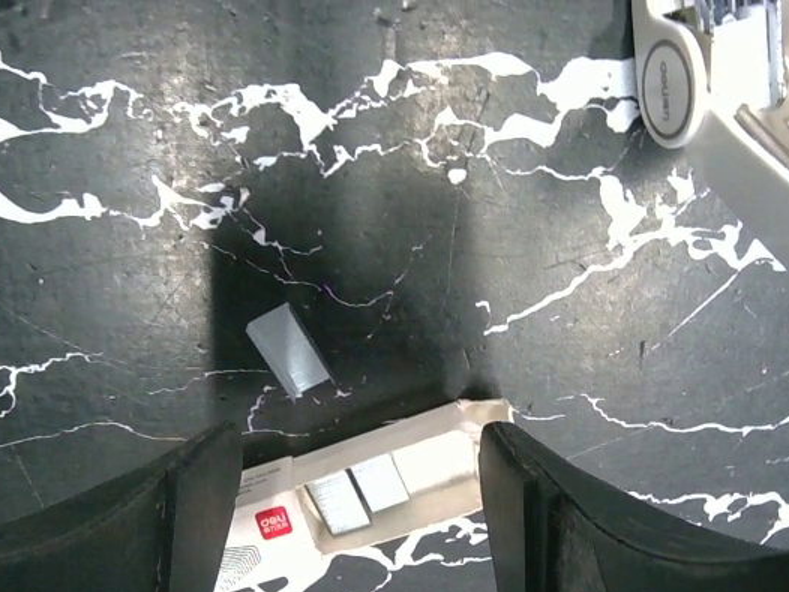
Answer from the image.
Check the distance from my fingertips to the white stapler. [centimeters] Leave out the unit. 11
Check the distance from my fingertips to the small grey block located at (276, 333). [centimeters] Leave out the unit. 4
